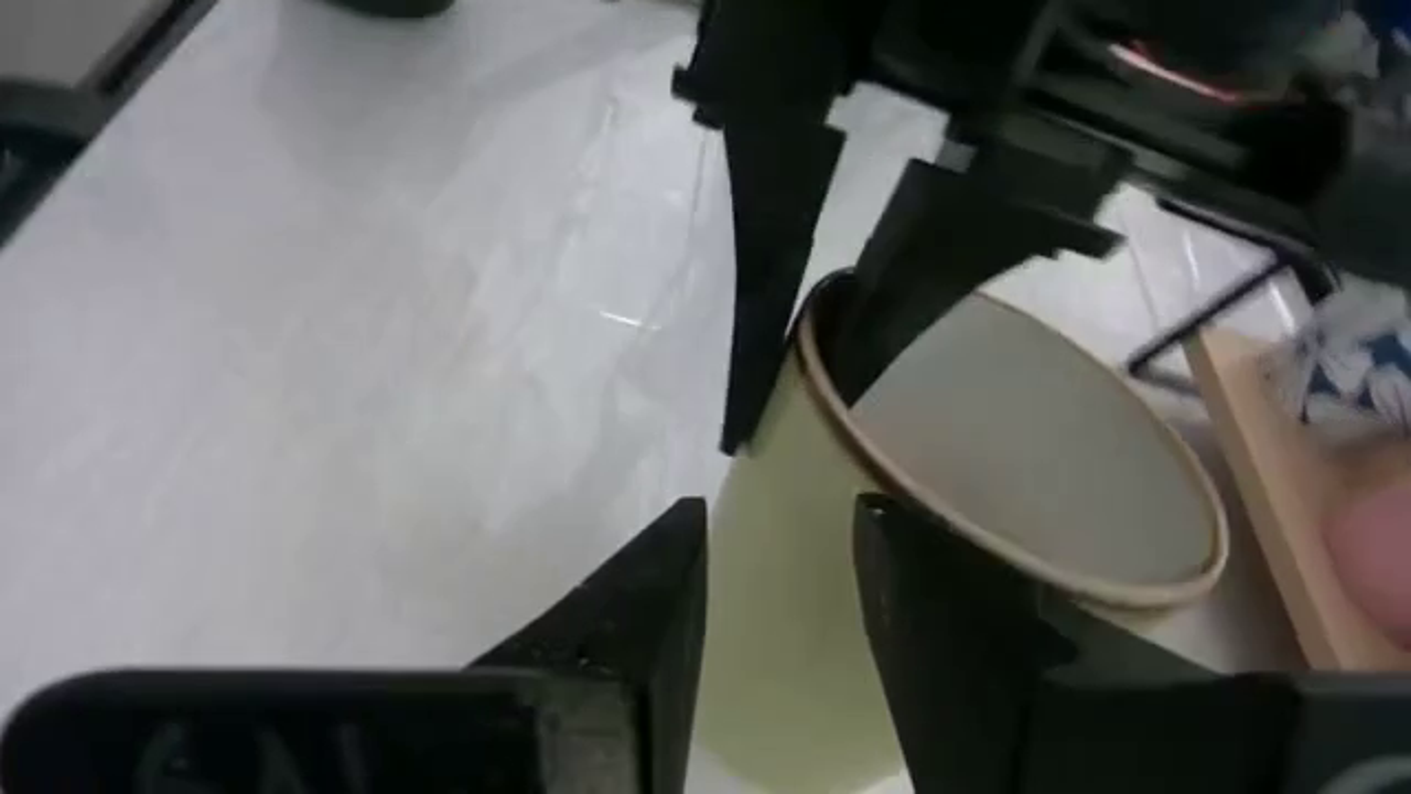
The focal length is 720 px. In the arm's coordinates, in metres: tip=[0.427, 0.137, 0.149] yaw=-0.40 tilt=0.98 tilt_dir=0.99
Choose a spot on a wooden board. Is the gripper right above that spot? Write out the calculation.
Wooden board: pixel (1301, 481)
Where the gripper would land: (619, 710)
Gap right in the image ≈ 0.308 m
Gap up in the image ≈ 0.109 m
Image right, in the arm's axes = (cos(yaw), sin(yaw)) = (cos(-0.40), sin(-0.40)) = (0.921, -0.389)
Image up, in the arm's axes = (-sin(yaw), cos(yaw)) = (0.389, 0.921)
Move = gap right × image right + gap up × image up = 0.308 × (0.921, -0.389) + 0.109 × (0.389, 0.921) = (0.326, -0.019) m
New position = tip + move = (0.427, 0.137) + (0.326, -0.019) = (0.753, 0.118) m
Length of the move = √(0.326² + (-0.019)²) = 0.327 m
Lined up (within 0.02 m)? 0.327 ≥ 0.02, so no
